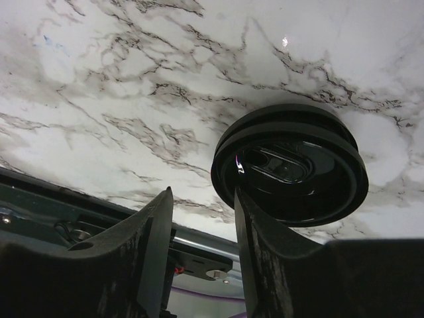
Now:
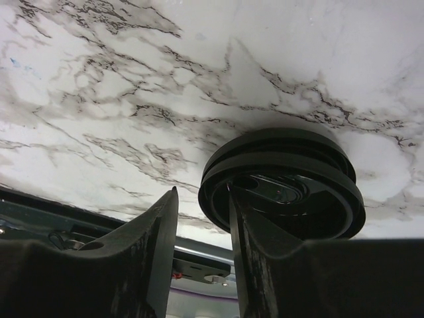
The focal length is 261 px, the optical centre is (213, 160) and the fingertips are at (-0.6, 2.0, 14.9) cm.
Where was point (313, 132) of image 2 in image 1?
[320, 108]
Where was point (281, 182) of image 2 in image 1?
[288, 157]
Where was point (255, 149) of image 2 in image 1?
[266, 122]
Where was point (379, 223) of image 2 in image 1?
[379, 210]
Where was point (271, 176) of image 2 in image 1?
[279, 150]
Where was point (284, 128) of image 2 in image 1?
[292, 104]
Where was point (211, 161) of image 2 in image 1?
[222, 138]
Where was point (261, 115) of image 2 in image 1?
[271, 94]
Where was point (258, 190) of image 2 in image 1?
[264, 167]
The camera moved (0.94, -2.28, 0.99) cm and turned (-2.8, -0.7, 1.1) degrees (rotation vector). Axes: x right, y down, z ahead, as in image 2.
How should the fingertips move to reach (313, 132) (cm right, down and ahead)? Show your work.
In image 1: (320, 108)
Lens distortion: small
With the camera's turn undone = (320, 108) rotated by (2.8, 0.7, -1.1) degrees = (324, 92)
Shift in y = 92 - 132 = -40 px
Pixels from centre = 92 - 160 = -68 px
Depth = (focal length * move down - pixels from centre * move ahead) / shift = (261 * (-2.28) - (-68) * 0.99) / (-40) = (-595.08 - (-67.32)) / (-40) = -527.76 / (-40) = 13.2 cm
Right of the camera = (x - centre x) * depth / focal length = (313 - 213) * 13.2 / 261 = 5.1 cm
Down from the camera = (y - centre y) * depth / focal length = (132 - 160) * 13.2 / 261 = -1.4 cm
Offset = (right, down, depth) - fingertips = (5.1, -1.4, 13.2) - (-0.6, 2.0, 14.9) = (5.7, -3.4, -1.7) cm
Is that point where the fingertips would close? no
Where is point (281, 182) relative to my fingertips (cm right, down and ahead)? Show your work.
In image 1: (288, 157)
Lens distortion: small
With the camera's turn undone = (288, 157) rotated by (2.8, 0.7, -1.1) degrees = (291, 143)
Shift in y = 143 - 182 = -39 px
Pixels from centre = 143 - 160 = -17 px
Depth = (focal length * move down - pixels from centre * move ahead) / shift = (261 * (-2.28) - (-17) * 0.99) / (-39) = (-595.08 - (-16.83)) / (-39) = -578.25 / (-39) = 14.8 cm
Right of the camera = (x - centre x) * depth / focal length = (281 - 213) * 14.8 / 261 = 3.9 cm
Down from the camera = (y - centre y) * depth / focal length = (182 - 160) * 14.8 / 261 = 1.2 cm
Offset = (right, down, depth) - fingertips = (3.9, 1.2, 14.8) - (-0.6, 2.0, 14.9) = (4.5, -0.8, -0.1) cm
Is that point where the fingertips would close? maybe
